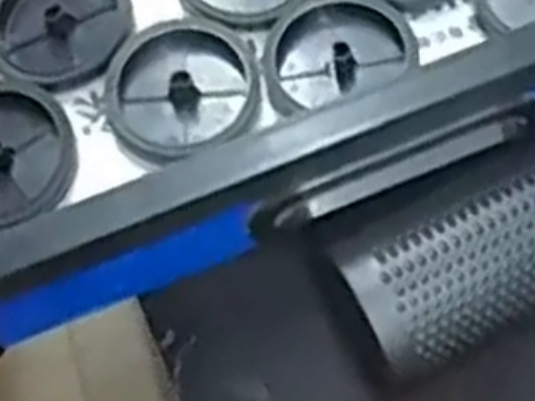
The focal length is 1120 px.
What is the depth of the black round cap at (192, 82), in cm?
39.8
